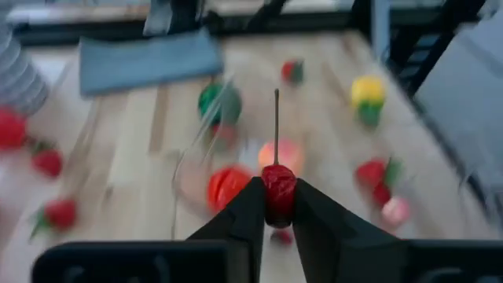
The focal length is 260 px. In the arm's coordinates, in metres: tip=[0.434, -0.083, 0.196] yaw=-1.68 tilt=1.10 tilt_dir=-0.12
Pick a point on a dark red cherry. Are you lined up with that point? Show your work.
Dark red cherry: pixel (278, 187)
Spot straight below the gripper: (277, 188)
Error right in the picture: about 0.000 m
Error up in the picture: about -0.008 m
Picture right, in the arm's axes = (cos(yaw), sin(yaw)) = (cos(-1.68), sin(-1.68)) = (-0.109, -0.994)
Picture up, in the arm's axes = (-sin(yaw), cos(yaw)) = (0.994, -0.109)
Move = error right * picture right + error up * picture up = 0.000 * (-0.109, -0.994) + (-0.008) * (0.994, -0.109) = (-0.008, 0.001) m
Target = tip + move = (0.434, -0.083) + (-0.008, 0.001) = (0.426, -0.082) m
Length of the move = sqrt((-0.008)^2 + 0.001^2) = 0.008 m
Lined up (within 0.02 m)? 0.008 < 0.02, so yes
